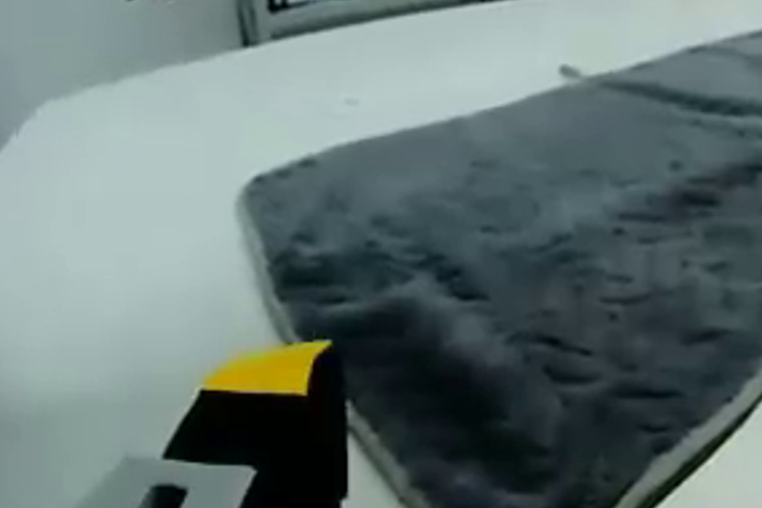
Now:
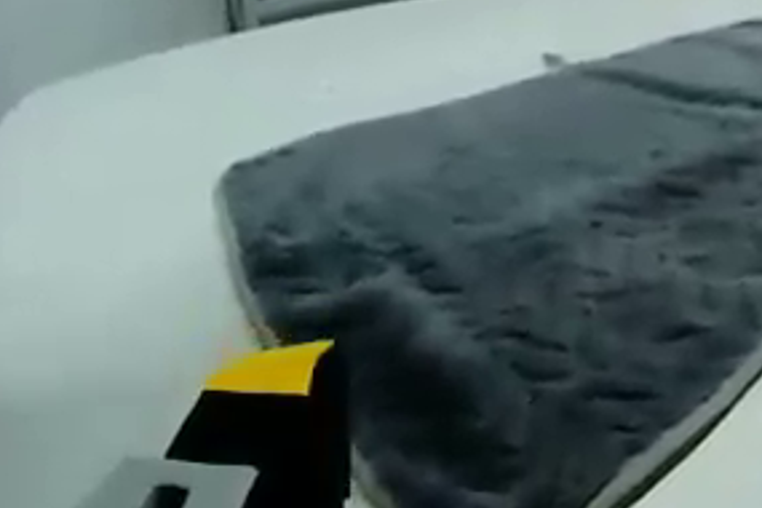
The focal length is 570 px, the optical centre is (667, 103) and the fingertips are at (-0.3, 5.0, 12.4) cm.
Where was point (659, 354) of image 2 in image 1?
[683, 357]
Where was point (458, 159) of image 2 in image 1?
[484, 171]
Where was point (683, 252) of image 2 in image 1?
[705, 259]
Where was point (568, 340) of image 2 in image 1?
[594, 345]
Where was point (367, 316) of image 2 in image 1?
[397, 324]
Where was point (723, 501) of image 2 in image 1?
[748, 496]
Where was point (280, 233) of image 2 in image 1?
[306, 243]
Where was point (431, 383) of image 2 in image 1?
[463, 388]
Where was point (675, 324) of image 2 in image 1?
[698, 328]
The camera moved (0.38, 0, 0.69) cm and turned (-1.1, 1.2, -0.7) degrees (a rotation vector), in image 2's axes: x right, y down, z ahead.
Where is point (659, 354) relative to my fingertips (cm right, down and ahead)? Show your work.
Same point in image 1: (683, 357)
Lens distortion: too large to triangulate
Depth by eye ≈ 18.5 cm
Right of the camera ≈ -0.3 cm
Down from the camera ≈ 8.7 cm
From the fingertips = (right, down, depth) - fingertips = (-0.3, 8.7, 18.5) - (-0.3, 5.0, 12.4) = (0.0, 3.7, 6.1) cm
Is that point where the fingertips would close? no
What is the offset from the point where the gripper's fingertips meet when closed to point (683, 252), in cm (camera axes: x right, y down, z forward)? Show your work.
Same point in image 1: (705, 259)
Lens distortion: small
Corrected for the turn = (705, 259) rotated by (1.1, -1.2, 0.7) degrees = (691, 248)
Parallax in x = 691 - 683 = 8 px, too small to triangulate
Depth by eye ≈ 24.7 cm
Right of the camera = (x - centre x) × depth / focal length = (683 - 667) × 24.7 / 570 = 0.7 cm
Down from the camera = (y - centre y) × depth / focal length = (252 - 103) × 24.7 / 570 = 6.5 cm
From the fingertips = (right, down, depth) - fingertips = (0.7, 6.5, 24.7) - (-0.3, 5.0, 12.4) = (1.0, 1.5, 12.3) cm
Is that point where the fingertips would close? no
